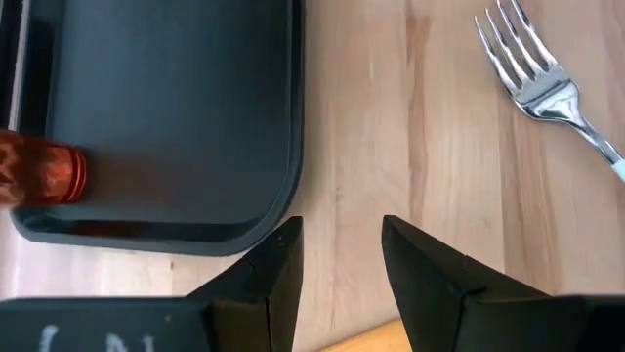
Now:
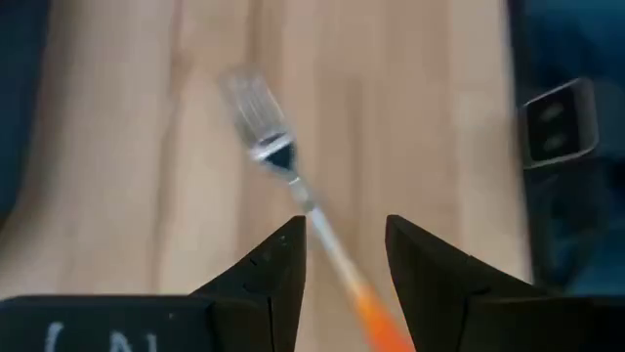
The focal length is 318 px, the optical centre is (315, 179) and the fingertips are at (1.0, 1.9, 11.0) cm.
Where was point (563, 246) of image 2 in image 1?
out of view
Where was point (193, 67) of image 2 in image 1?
[431, 22]
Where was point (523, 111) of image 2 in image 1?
out of view
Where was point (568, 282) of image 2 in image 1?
out of view
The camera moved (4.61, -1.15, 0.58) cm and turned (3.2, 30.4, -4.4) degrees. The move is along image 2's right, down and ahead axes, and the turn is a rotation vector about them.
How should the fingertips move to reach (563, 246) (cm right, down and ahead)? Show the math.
Same point in image 1: out of view, so can't triangulate
Depth by eye ~ 19.7 cm
Right of the camera ~ 15.7 cm
Down from the camera ~ 4.2 cm
From the fingertips = (right, down, depth) - fingertips = (15.7, 4.2, 19.7) - (1.0, 1.9, 11.0) = (14.7, 2.3, 8.7) cm
Would closing now pinch that exact spot? no
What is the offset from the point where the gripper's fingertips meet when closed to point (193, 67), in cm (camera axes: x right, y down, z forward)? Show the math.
Same point in image 1: (431, 22)
Lens distortion: small
Without the rotation = (431, 22) rotated by (-3.2, -30.4, 4.4) degrees = (267, 54)
Disparity in x = 267 - 193 = 74 px
Pixels from centre = 267 - 315 = -48 px
Depth = (focal length * move right - pixels from centre * move ahead) / disparity = (318 * 4.61 - (-48) * 0.58) / 74 = (1465.98 - (-27.84)) / 74 = 1493.82 / 74 = 20.2 cm
Right of the camera = (x - centre x) * depth / focal length = (193 - 315) * 20.2 / 318 = -7.7 cm
Down from the camera = (y - centre y) * depth / focal length = (67 - 179) * 20.2 / 318 = -7.1 cm
From the fingertips = (right, down, depth) - fingertips = (-7.7, -7.1, 20.2) - (1.0, 1.9, 11.0) = (-8.7, -9.0, 9.2) cm
Would closing now pinch that exact spot? no
